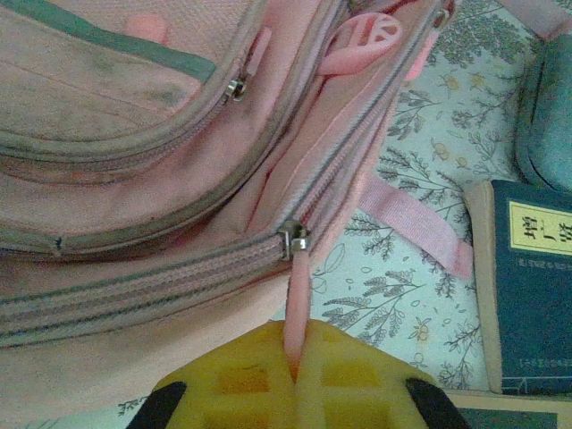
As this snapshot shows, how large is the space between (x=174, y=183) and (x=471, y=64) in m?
0.28

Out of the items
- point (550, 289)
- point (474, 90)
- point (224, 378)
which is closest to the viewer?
point (224, 378)

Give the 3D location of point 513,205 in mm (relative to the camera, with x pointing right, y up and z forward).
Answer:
(146, 6, 224)

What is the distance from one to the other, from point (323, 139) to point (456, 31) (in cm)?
26.5

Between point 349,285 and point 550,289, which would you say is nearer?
point 349,285

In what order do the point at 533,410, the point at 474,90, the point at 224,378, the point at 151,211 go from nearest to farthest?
the point at 224,378, the point at 151,211, the point at 533,410, the point at 474,90

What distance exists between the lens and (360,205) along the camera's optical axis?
0.22 metres

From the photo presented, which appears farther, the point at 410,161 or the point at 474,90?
the point at 474,90

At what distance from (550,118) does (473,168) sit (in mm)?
67

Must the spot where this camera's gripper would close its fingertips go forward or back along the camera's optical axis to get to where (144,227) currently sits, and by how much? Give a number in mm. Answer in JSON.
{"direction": "forward", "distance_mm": 48}

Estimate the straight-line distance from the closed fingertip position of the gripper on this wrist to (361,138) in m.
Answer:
0.07

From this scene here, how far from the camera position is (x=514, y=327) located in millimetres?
208

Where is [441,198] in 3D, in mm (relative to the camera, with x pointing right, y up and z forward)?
(105, 11, 239)

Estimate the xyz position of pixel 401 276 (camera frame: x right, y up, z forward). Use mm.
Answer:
(68, -37, 211)

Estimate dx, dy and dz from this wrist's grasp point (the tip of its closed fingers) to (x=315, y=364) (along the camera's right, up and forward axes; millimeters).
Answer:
(3, 4, -24)

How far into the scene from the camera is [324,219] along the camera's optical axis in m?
0.12

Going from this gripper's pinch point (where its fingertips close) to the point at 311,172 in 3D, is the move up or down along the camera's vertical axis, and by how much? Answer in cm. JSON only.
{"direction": "up", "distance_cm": 4.8}

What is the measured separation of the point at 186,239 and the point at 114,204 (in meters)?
0.03

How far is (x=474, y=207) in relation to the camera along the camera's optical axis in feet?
0.77

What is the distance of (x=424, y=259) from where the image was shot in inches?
8.65

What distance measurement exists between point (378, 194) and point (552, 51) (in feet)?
0.71

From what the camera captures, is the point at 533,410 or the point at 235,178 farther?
the point at 533,410

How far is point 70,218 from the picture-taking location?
13.5 centimetres

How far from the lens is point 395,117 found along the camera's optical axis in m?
0.25

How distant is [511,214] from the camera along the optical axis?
22.2cm

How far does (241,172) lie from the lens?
0.499 feet

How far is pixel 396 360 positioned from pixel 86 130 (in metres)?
0.14
